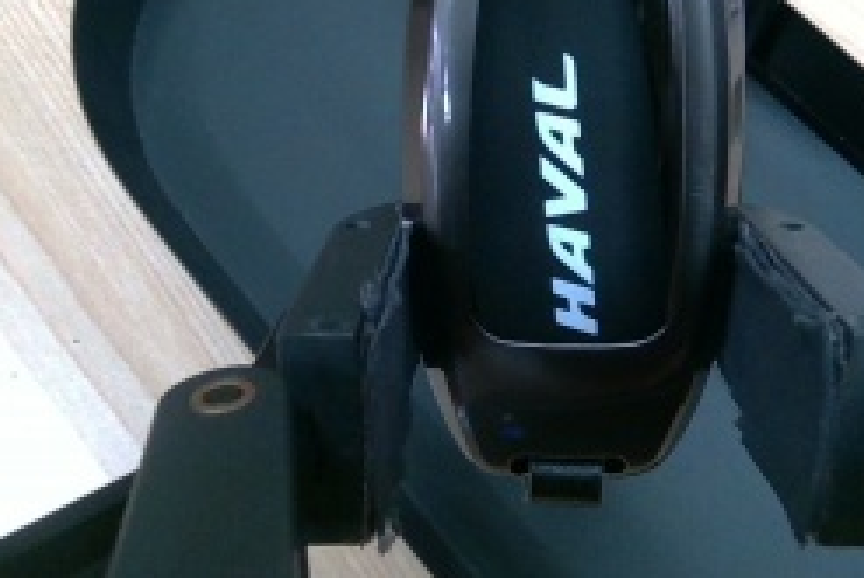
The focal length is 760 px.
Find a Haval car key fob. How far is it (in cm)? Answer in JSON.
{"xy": [571, 47], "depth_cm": 8.9}
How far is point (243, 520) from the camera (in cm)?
5.4
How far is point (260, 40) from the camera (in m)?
0.227
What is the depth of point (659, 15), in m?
0.086
